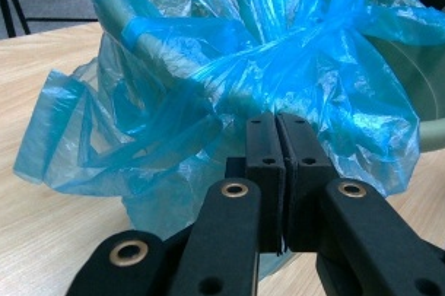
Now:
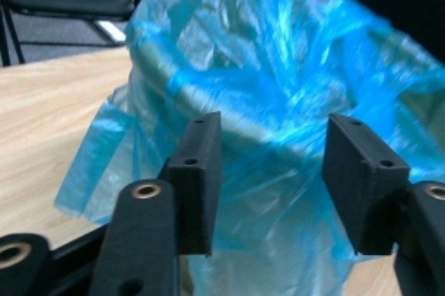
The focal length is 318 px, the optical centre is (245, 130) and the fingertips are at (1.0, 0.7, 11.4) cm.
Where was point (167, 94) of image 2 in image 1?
[123, 45]
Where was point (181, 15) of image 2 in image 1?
out of view
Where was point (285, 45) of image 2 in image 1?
[272, 1]
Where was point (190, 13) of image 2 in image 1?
out of view
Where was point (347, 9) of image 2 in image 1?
out of view
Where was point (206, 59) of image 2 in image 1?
[183, 12]
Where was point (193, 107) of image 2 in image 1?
[147, 56]
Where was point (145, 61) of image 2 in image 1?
[106, 13]
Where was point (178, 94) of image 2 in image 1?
[136, 44]
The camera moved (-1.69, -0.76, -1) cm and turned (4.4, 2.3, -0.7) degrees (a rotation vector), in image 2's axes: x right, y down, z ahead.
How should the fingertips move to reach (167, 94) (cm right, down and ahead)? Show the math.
Match in image 1: (123, 45)
Lens distortion: small
With the camera's turn undone = (123, 45) rotated by (-4.4, -2.3, 0.7) degrees = (111, 68)
Disparity in x = 111 - 167 = -56 px
Pixels from centre = 111 - 245 = -134 px
Depth = (focal length · move right - pixels from centre · move ahead) / disparity = (318 · (-1.69) - (-134) · (-1)) / (-56) = (-537.42 - 134) / (-56) = -671.42 / (-56) = 12.0 cm
Right of the camera = (x - centre x) · depth / focal length = (167 - 245) · 12.0 / 318 = -2.9 cm
Down from the camera = (y - centre y) · depth / focal length = (94 - 130) · 12.0 / 318 = -1.4 cm
Offset = (right, down, depth) - fingertips = (-2.9, -1.4, 12.0) - (1.0, 0.7, 11.4) = (-3.9, -2.1, 0.6) cm
Between the fingers? no
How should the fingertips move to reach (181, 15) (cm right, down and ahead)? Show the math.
Match in image 1: out of view, so can't triangulate
Depth by eye ≈ 19.1 cm
Right of the camera = (x - centre x) · depth / focal length = (181 - 245) · 19.1 / 318 = -3.8 cm
Down from the camera = (y - centre y) · depth / focal length = (15 - 130) · 19.1 / 318 = -6.9 cm
Offset = (right, down, depth) - fingertips = (-3.8, -6.9, 19.1) - (1.0, 0.7, 11.4) = (-4.8, -7.6, 7.7) cm
Between the fingers? no
